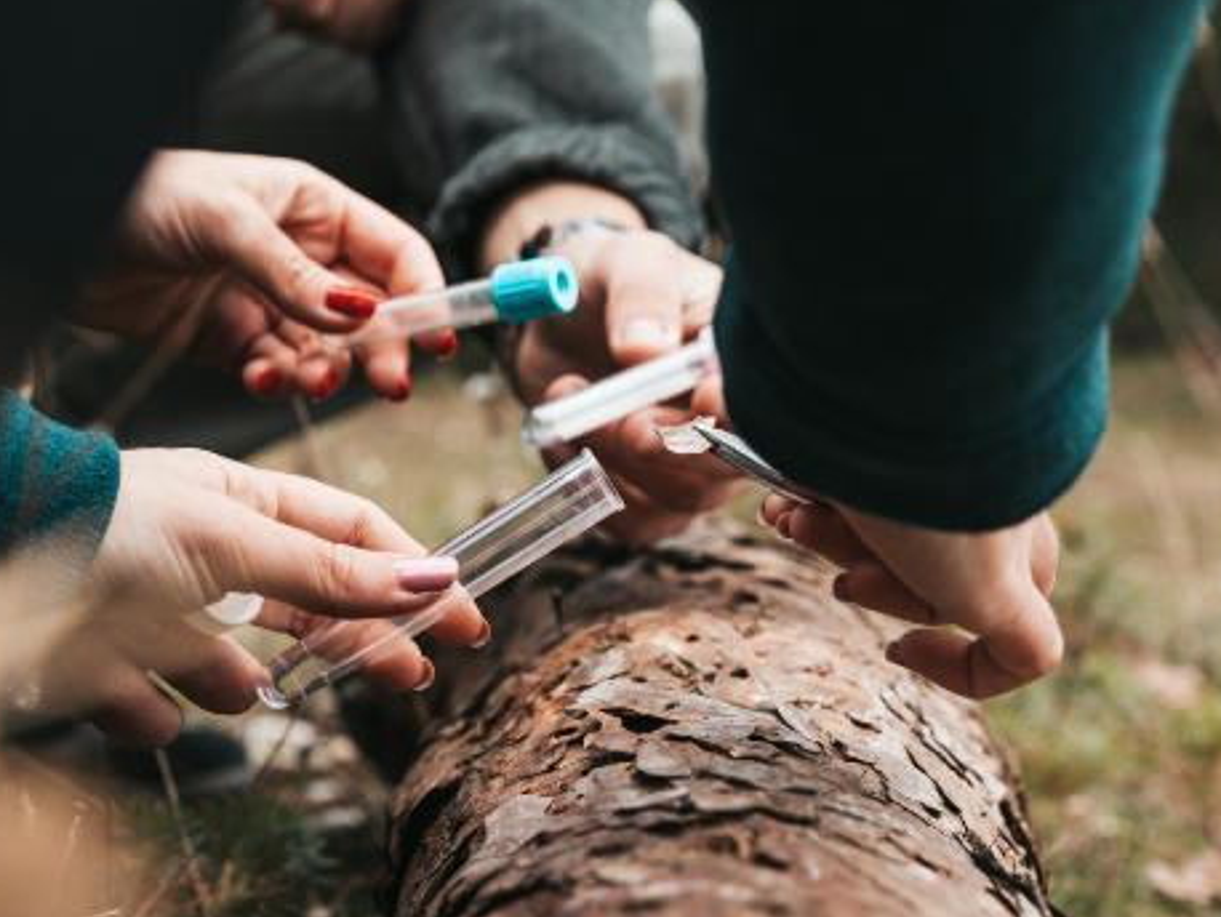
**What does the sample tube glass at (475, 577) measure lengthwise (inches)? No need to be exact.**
5

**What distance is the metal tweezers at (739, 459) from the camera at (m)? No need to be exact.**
0.48

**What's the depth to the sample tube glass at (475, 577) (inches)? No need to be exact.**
20

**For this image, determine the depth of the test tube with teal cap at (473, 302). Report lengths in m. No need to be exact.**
0.55

